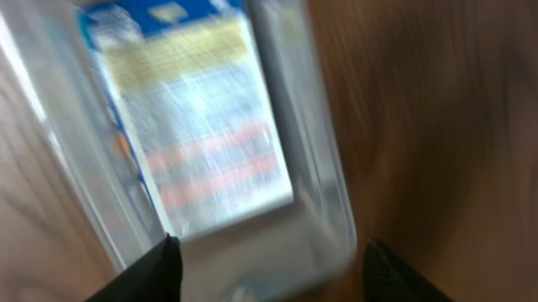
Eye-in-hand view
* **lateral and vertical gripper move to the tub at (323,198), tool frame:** Right: 4.6 cm, then down: 11.0 cm
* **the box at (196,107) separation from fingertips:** 16.0 cm
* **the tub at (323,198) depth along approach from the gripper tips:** 19.3 cm
